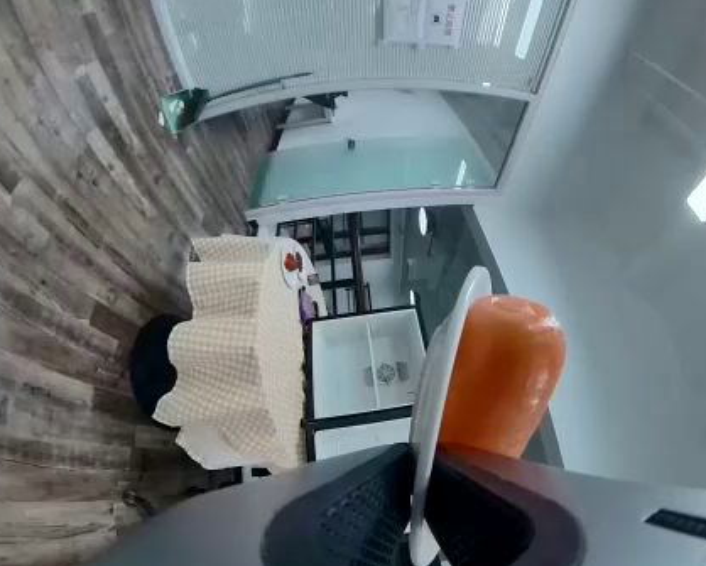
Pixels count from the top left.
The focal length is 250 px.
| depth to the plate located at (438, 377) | 3.4 in |
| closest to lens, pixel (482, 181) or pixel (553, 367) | pixel (553, 367) |
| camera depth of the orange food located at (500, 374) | 3.2 in |
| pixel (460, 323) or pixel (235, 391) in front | pixel (460, 323) |
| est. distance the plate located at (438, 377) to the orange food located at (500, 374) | 1.0 in |
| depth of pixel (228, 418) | 21.7 in |
